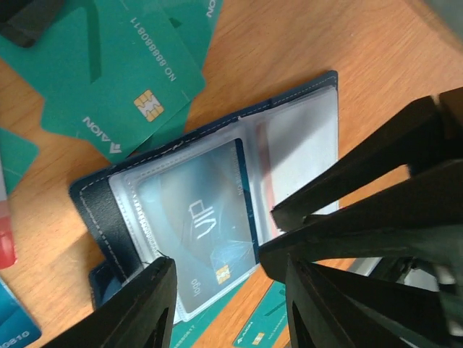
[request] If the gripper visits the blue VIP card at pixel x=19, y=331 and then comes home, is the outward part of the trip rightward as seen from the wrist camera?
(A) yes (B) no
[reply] B
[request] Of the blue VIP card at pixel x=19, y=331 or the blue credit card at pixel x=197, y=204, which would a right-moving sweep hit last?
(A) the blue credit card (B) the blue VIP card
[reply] A
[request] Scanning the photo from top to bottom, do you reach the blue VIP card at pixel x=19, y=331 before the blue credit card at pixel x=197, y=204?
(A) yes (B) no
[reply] B
